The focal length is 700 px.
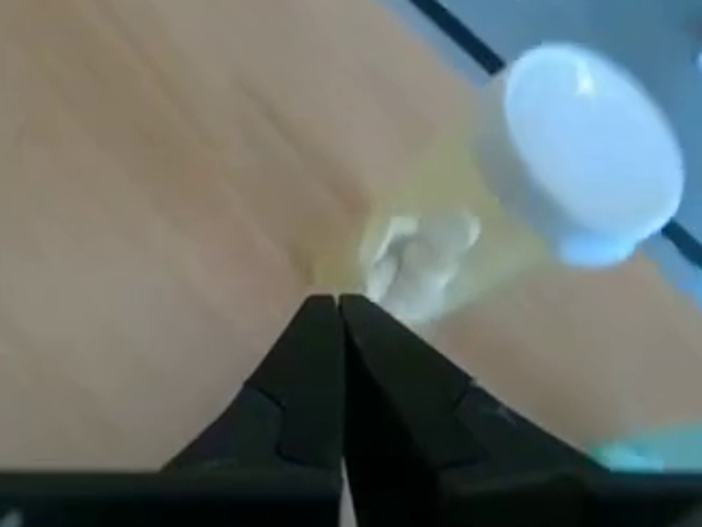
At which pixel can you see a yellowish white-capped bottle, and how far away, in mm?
(525, 193), 88 mm

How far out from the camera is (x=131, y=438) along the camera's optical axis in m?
0.110

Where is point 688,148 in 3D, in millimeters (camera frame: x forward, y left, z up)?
(2008, -919, 319)

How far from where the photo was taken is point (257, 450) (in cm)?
6.2

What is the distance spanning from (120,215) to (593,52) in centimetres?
206.5

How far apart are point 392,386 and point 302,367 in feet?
0.035

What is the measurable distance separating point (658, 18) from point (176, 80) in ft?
7.787

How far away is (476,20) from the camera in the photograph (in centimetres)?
180.1

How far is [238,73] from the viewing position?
0.475ft

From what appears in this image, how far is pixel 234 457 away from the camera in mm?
61

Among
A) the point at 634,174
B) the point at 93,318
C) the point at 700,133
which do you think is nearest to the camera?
the point at 634,174

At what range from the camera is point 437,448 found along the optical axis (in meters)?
0.066

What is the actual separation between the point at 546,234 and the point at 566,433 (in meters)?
0.071

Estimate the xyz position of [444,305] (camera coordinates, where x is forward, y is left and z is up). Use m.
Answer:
(0.133, -0.017, -0.008)

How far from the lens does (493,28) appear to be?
1815 mm

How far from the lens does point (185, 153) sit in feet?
0.435

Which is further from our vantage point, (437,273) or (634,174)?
(437,273)
